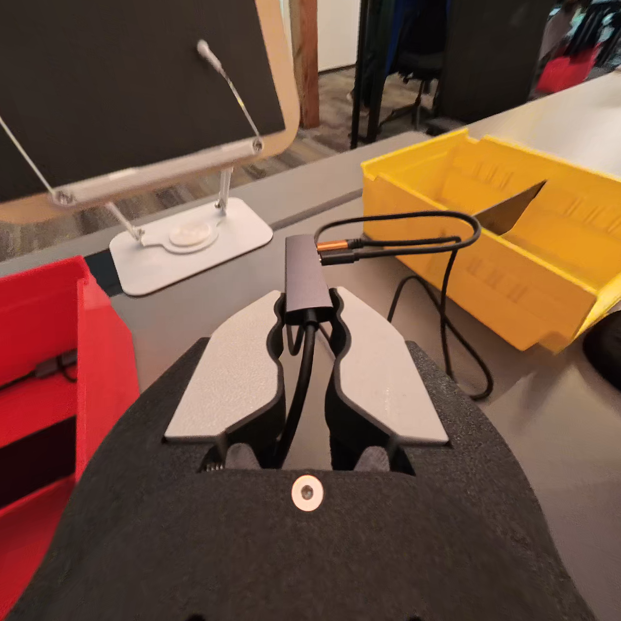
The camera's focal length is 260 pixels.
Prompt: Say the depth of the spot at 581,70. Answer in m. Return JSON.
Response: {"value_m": 2.991}

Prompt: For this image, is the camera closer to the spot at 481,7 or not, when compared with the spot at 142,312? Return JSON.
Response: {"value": false}

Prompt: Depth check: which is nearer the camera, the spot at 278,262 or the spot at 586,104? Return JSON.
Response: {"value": "spot at 278,262"}

